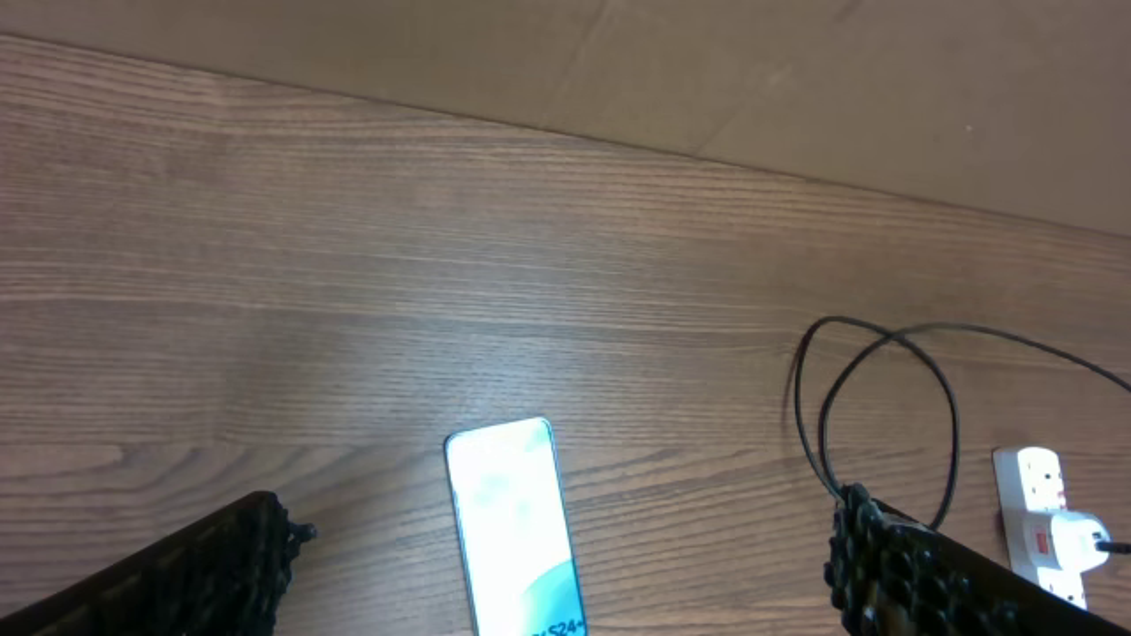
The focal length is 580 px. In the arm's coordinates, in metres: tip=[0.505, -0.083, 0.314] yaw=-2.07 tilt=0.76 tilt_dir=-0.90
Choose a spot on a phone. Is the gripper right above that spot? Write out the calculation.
Phone: at (523, 585)
Spot straight below the gripper: (400, 467)
Gap right in the picture: about 0.086 m
Gap up in the picture: about -0.078 m
Picture right, in the arm's axes = (cos(yaw), sin(yaw)) = (cos(-2.07), sin(-2.07)) = (-0.479, -0.878)
Picture up, in the arm's axes = (-sin(yaw), cos(yaw)) = (0.878, -0.479)
Move = gap right * picture right + gap up * picture up = 0.086 * (-0.479, -0.878) + (-0.078) * (0.878, -0.479) = (-0.110, -0.038) m
New position = tip + move = (0.505, -0.083) + (-0.110, -0.038) = (0.395, -0.121) m
Distance to move = sqrt((-0.110)^2 + (-0.038)^2) = 0.116 m
Lined up (within 0.02 m)? 0.116 >= 0.02, so no
